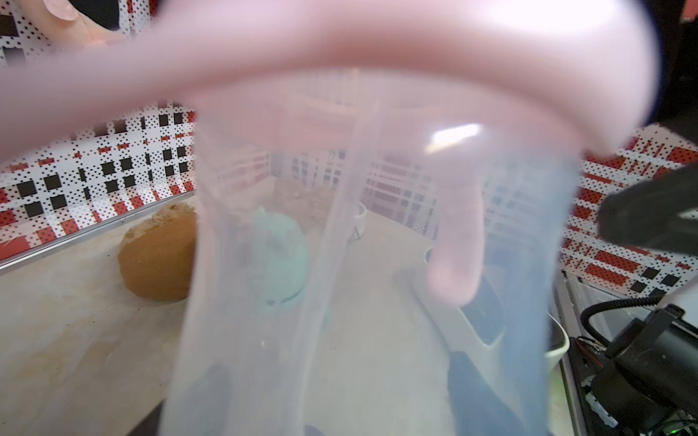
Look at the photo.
1. What distance separates the surface at (x=53, y=12) from the camera? Report lengths in inches. Answer in a sentence.
The surface at (x=53, y=12) is at a depth of 11.1 inches.
2. Can you measure the surface at (x=9, y=247) to the surface at (x=182, y=246)? Report lengths in inches. Reply in plain English.
Straight-line distance, the surface at (x=9, y=247) to the surface at (x=182, y=246): 12.1 inches.
3. How far apart are the surface at (x=581, y=241) and the surface at (x=53, y=12) in real space, point to point? Report lengths in inches. Answer in a sentence.
Going straight from the surface at (x=581, y=241) to the surface at (x=53, y=12) covers 35.2 inches.
